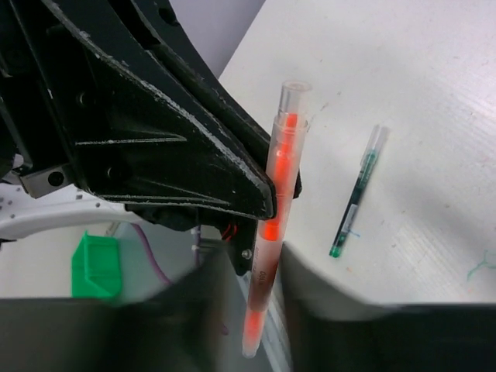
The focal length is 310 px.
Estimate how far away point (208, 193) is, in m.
0.102
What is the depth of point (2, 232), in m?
0.365
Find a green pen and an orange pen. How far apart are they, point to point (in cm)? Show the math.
Green pen: at (380, 132), depth ≈ 30.6 cm
Orange pen: at (290, 123), depth ≈ 8.4 cm
Offset in the image plane ≈ 12.4 cm
Depth offset = 30.6 - 8.4 = 22.2 cm
Straight-line distance = sqrt(offset in the image plane^2 + depth offset^2) = sqrt(12.4^2 + 22.2^2) = 25.4 cm
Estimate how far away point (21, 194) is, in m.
0.371
